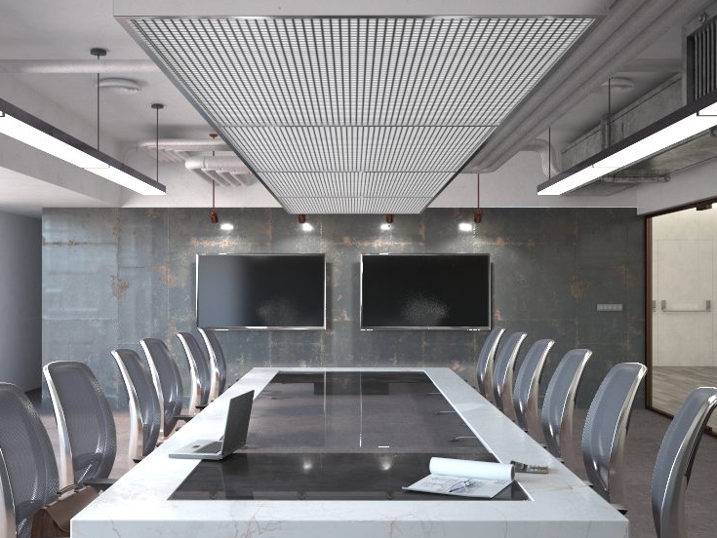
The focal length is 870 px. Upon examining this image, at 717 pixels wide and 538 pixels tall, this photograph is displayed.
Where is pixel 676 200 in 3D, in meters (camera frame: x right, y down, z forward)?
(3.51, -0.76, 9.62)

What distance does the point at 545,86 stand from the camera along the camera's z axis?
550 centimetres

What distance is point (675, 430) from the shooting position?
10.8 ft

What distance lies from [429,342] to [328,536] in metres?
8.03

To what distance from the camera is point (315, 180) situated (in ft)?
20.7

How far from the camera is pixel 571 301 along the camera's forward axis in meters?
10.9

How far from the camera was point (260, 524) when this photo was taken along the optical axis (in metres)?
2.92

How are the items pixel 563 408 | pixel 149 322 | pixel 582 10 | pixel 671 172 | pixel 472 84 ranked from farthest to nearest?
pixel 149 322 > pixel 671 172 > pixel 563 408 > pixel 472 84 > pixel 582 10

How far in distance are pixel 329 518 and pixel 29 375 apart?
35.8 feet

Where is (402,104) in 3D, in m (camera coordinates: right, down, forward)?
(0.19, -0.70, 3.68)

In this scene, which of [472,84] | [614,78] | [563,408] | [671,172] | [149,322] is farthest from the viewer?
[149,322]

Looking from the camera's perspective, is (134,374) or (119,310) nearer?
(134,374)

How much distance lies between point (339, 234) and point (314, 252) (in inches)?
15.6

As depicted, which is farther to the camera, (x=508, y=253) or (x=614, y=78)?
(x=508, y=253)

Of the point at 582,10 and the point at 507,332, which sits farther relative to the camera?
the point at 507,332

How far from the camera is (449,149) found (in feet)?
16.0

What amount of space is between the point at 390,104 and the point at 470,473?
1577 mm

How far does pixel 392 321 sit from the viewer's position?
1077 centimetres

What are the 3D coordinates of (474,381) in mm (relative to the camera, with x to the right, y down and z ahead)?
(1460, 1419, 10881)

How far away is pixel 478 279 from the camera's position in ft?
35.4

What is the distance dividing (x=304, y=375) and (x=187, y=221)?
12.9ft

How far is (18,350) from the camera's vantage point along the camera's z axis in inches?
484

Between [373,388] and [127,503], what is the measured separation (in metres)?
3.72
